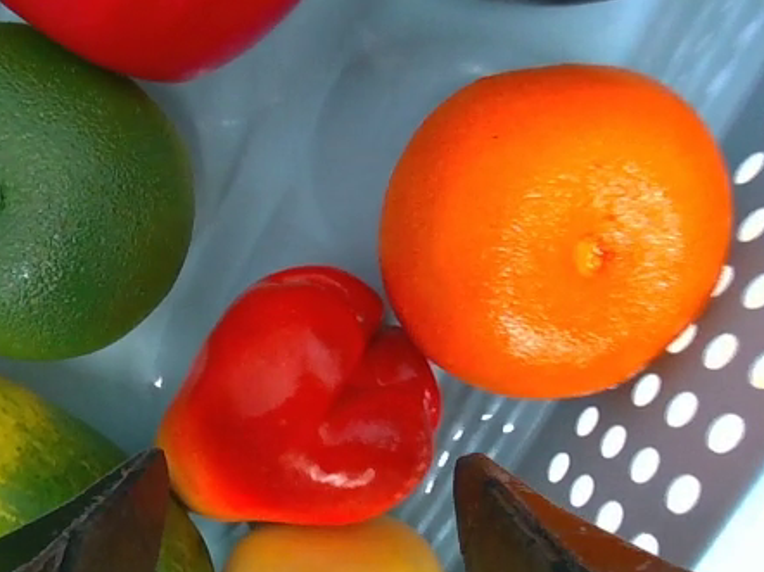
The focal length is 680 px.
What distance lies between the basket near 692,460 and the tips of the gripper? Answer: I'd put it at 79 millimeters.
